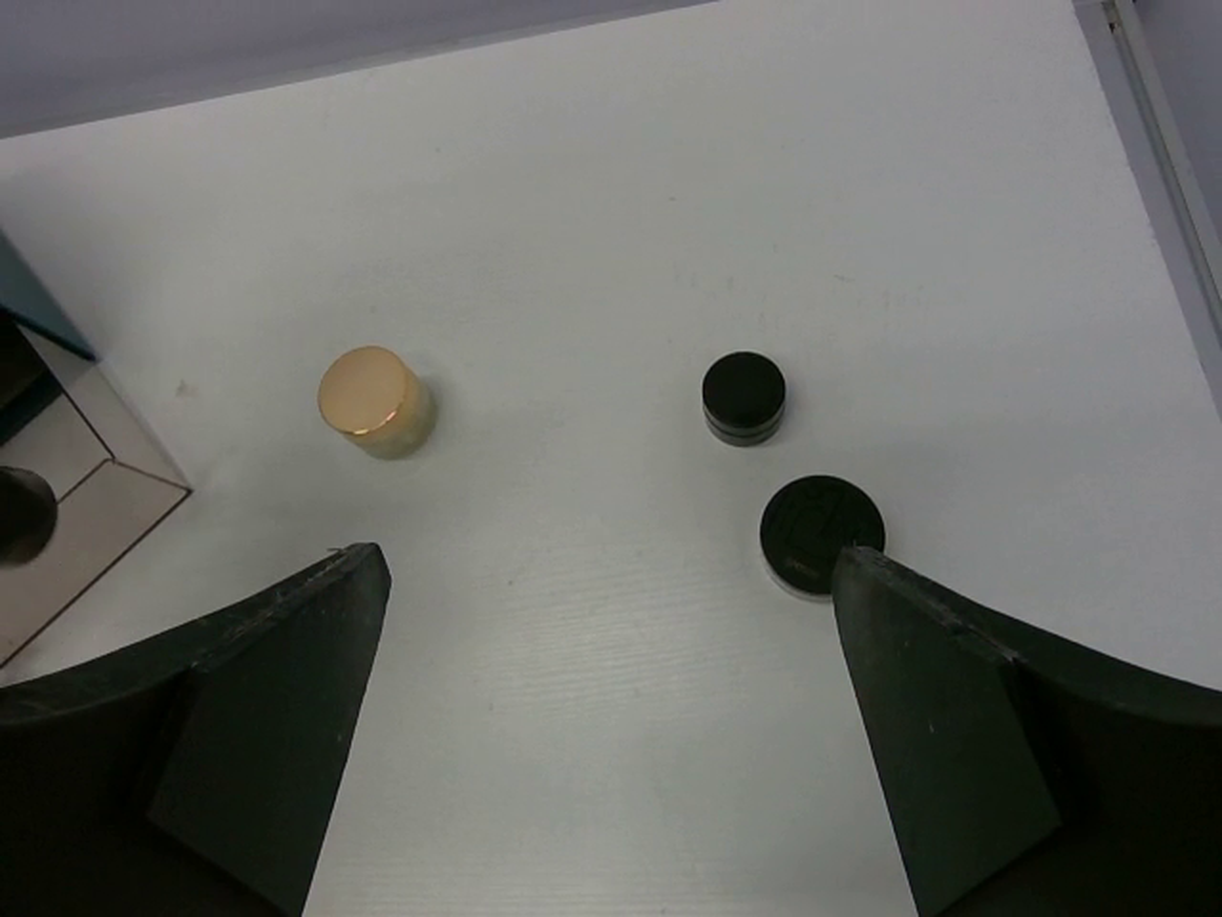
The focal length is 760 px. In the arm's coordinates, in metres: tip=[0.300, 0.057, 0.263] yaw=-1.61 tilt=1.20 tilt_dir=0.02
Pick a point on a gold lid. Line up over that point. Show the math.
Gold lid: at (373, 398)
Going straight down, the gripper lands at: (693, 659)
Offset right in the image ≈ -0.173 m
Offset up in the image ≈ 0.142 m
Image right, in the arm's axes = (cos(yaw), sin(yaw)) = (cos(-1.61), sin(-1.61)) = (-0.039, -0.999)
Image up, in the arm's axes = (-sin(yaw), cos(yaw)) = (0.999, -0.039)
Move = offset right × image right + offset up × image up = -0.173 × (-0.039, -0.999) + 0.142 × (0.999, -0.039) = (0.149, 0.167) m
Target = tip + move = (0.300, 0.057) + (0.149, 0.167) = (0.449, 0.224) m
Length of the move = √(0.149² + 0.167²) = 0.224 m
Lined up to begin with (within 0.02 m)? 0.224 ≥ 0.02, so no
